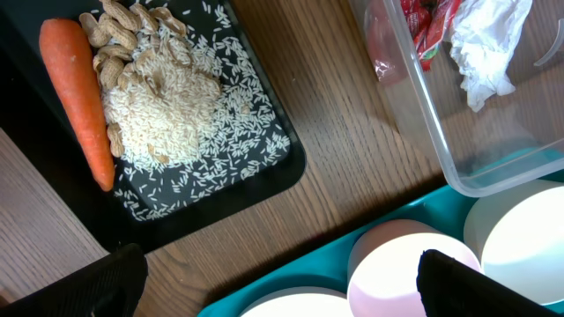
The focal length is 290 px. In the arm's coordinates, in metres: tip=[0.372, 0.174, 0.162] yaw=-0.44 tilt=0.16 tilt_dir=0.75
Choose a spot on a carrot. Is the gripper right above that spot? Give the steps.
Carrot: at (63, 40)
Spot straight below the gripper: (271, 140)
Gap right in the picture: about -0.144 m
Gap up in the picture: about 0.080 m
Picture right, in the arm's axes = (cos(yaw), sin(yaw)) = (cos(-0.44), sin(-0.44)) = (0.905, -0.426)
Picture up, in the arm's axes = (-sin(yaw), cos(yaw)) = (0.426, 0.905)
Move = gap right * picture right + gap up * picture up = -0.144 * (0.905, -0.426) + 0.080 * (0.426, 0.905) = (-0.096, 0.134) m
New position = tip + move = (0.372, 0.174) + (-0.096, 0.134) = (0.276, 0.308) m
Length of the move = sqrt((-0.096)^2 + 0.134^2) = 0.165 m
Lined up (within 0.02 m)? 0.165 >= 0.02, so no
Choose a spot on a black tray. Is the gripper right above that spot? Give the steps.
Black tray: at (33, 122)
Spot straight below the gripper: (271, 140)
Gap right in the picture: about -0.188 m
Gap up in the picture: about 0.020 m
Picture right, in the arm's axes = (cos(yaw), sin(yaw)) = (cos(-0.44), sin(-0.44)) = (0.905, -0.426)
Picture up, in the arm's axes = (-sin(yaw), cos(yaw)) = (0.426, 0.905)
Move = gap right * picture right + gap up * picture up = -0.188 * (0.905, -0.426) + 0.020 * (0.426, 0.905) = (-0.162, 0.098) m
New position = tip + move = (0.372, 0.174) + (-0.162, 0.098) = (0.210, 0.272) m
Length of the move = sqrt((-0.162)^2 + 0.098^2) = 0.189 m
Lined up (within 0.02 m)? 0.189 >= 0.02, so no
